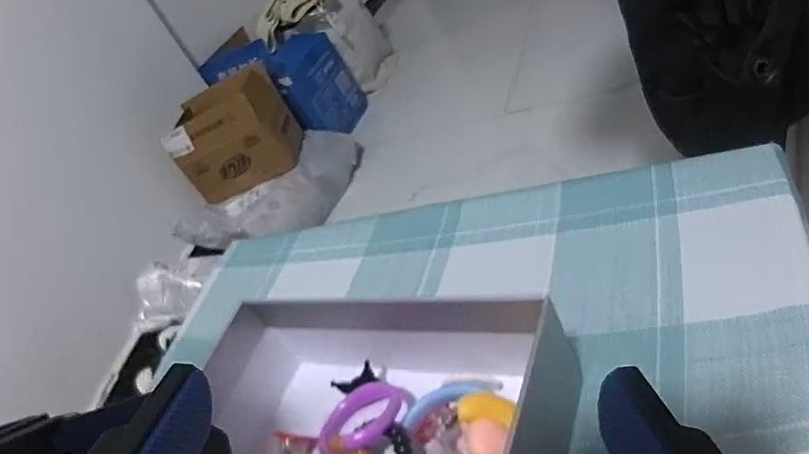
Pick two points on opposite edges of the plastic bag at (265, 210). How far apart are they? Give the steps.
Physical size ≈ 43.8 cm
Endpoints: (211, 248), (359, 147)
Size in the image = √((359 − 211)² + (248 − 147)²) = 179 px
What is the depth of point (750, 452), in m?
0.17
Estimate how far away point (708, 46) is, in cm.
36.9
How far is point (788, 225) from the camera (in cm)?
23.5
